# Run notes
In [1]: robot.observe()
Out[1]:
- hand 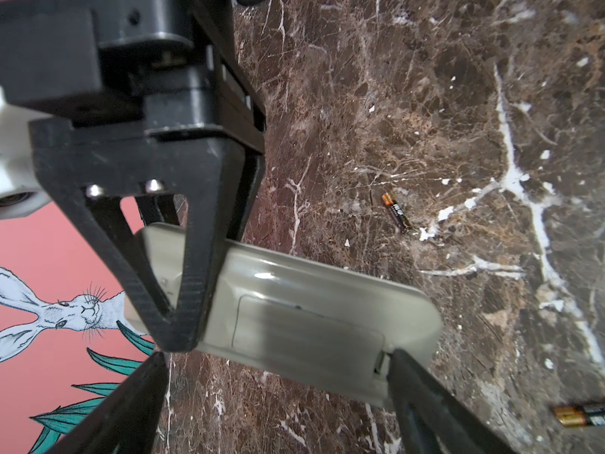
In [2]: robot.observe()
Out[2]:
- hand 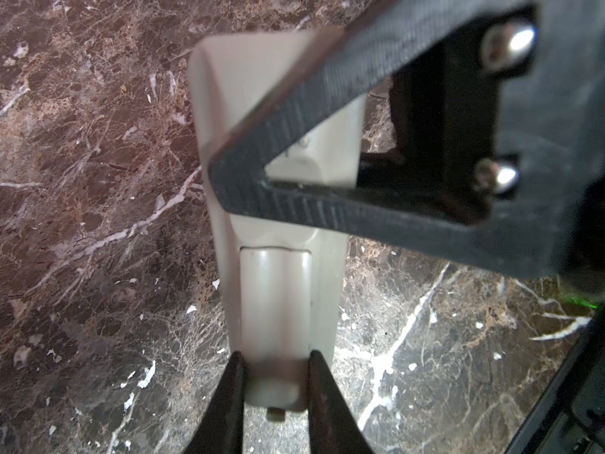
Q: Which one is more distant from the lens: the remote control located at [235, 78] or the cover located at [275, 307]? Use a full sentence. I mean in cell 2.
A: For the remote control located at [235, 78] versus the cover located at [275, 307], the deeper object is the cover.
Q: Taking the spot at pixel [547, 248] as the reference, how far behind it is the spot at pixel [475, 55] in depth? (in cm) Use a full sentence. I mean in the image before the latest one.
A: The additional distance from the camera to the spot at pixel [475, 55], beyond the spot at pixel [547, 248], is 4.1 cm.
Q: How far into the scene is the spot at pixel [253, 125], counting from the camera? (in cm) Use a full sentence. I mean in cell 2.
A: The image puts the spot at pixel [253, 125] at a depth of 5.8 cm.
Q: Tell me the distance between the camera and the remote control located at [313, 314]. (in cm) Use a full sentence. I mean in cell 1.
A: The remote control located at [313, 314] lies at roughly 9.8 cm from the camera.
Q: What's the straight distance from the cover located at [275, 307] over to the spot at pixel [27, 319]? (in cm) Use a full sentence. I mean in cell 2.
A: The direct distance between the cover located at [275, 307] and the spot at pixel [27, 319] works out to 24.4 cm.
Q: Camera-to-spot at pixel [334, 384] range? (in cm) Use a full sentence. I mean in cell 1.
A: Relative to the camera, the spot at pixel [334, 384] sits at a depth of 10.4 cm.
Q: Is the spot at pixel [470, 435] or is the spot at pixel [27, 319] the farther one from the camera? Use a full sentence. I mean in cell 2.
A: Between the spot at pixel [27, 319] and the spot at pixel [470, 435], the one that lies farther from the camera is the spot at pixel [470, 435].
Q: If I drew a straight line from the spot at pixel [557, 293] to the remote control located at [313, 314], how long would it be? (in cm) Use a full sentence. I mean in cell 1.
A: The segment joining the spot at pixel [557, 293] and the remote control located at [313, 314] has a length of 20.8 cm.
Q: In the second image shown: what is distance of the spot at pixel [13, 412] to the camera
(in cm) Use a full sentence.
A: The estimated depth of the spot at pixel [13, 412] from the camera is 18.0 cm.
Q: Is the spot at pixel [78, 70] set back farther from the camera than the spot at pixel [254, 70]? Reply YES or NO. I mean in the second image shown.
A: YES
